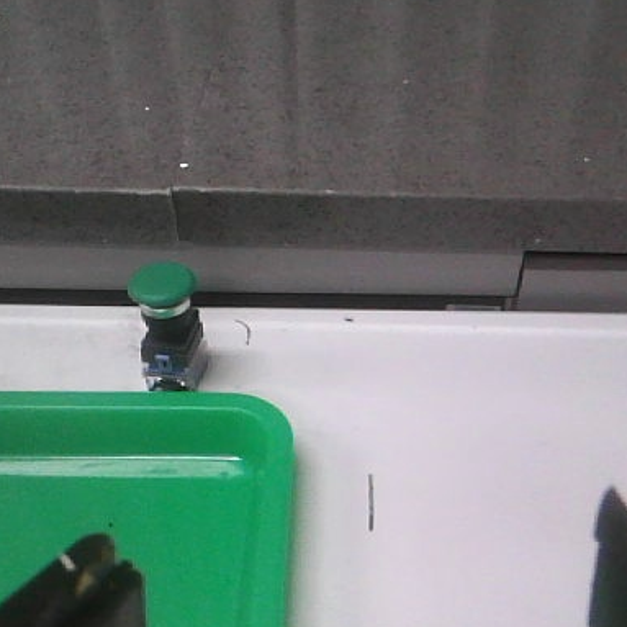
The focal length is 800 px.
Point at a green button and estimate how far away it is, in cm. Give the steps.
Pixel: (159, 285)
Edges: (128, 285), (195, 285)
Size in the image = 195 − 128 = 67 px
True size ≈ 3.8 cm
Distance from the camera = focal length × true size / size in the image = 800 × 3.8 / 67 = 45.4 cm
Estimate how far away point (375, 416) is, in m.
0.488
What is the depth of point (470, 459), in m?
0.465
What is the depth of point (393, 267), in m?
0.553
